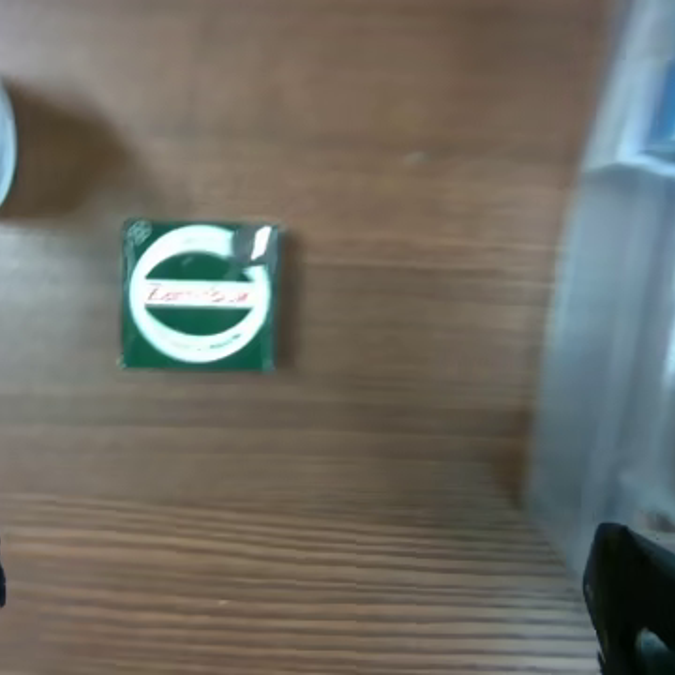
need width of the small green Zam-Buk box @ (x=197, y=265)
6 cm
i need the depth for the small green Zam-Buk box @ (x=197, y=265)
25 cm
